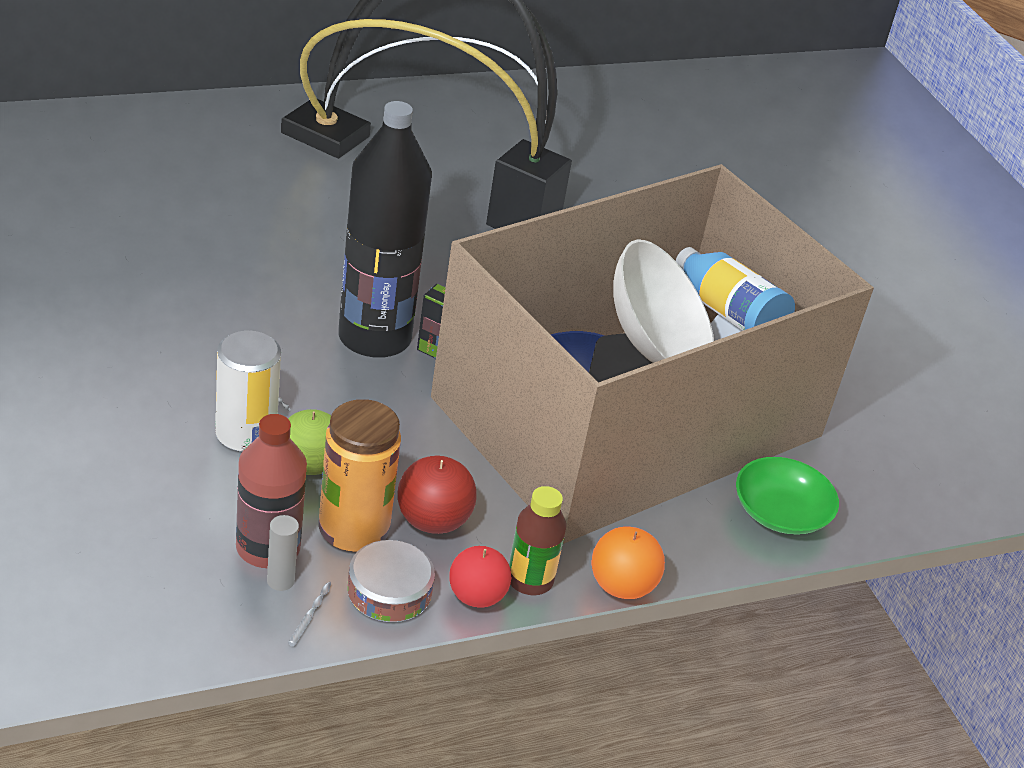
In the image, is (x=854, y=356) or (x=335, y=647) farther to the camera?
(x=854, y=356)

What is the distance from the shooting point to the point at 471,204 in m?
2.169

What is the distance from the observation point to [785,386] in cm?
178.2

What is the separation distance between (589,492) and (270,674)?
378 millimetres

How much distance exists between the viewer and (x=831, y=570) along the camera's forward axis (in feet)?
5.706

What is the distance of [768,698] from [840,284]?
1109mm

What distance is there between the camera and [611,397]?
5.238 ft

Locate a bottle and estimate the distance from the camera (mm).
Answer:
(268,488), 1559 mm

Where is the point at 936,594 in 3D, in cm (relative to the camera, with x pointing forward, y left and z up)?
(273.9, -71.5, -35.5)

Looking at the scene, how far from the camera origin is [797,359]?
1.762 m

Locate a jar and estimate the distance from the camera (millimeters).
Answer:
[359,474], 1586 millimeters

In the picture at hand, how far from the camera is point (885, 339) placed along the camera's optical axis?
206.5 cm

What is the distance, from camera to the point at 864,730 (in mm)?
2681

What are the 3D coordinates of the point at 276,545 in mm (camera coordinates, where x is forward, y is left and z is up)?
(1571, 228, -156)

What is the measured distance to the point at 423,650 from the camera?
5.198ft

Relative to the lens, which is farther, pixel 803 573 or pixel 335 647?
pixel 803 573

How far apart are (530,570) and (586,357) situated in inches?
13.02

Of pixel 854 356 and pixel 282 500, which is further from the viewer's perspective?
pixel 854 356

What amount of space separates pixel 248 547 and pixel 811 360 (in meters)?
0.641
